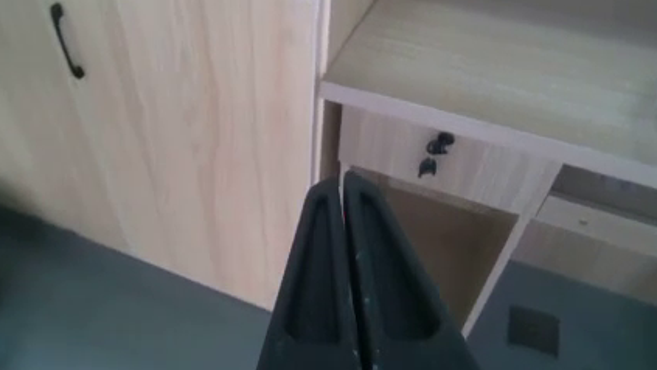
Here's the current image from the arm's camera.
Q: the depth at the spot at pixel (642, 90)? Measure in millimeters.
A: The depth is 698 millimeters.
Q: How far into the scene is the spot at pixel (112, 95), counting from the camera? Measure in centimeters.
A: Maybe 81.3 centimeters.
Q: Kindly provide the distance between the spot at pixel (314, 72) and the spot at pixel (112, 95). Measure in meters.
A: About 0.363 meters apart.
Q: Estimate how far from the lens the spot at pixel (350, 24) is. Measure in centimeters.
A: Its depth is about 72.2 centimeters.
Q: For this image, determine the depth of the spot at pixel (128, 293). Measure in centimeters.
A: Estimated at 122.0 centimeters.
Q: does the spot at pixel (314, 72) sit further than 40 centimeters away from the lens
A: yes
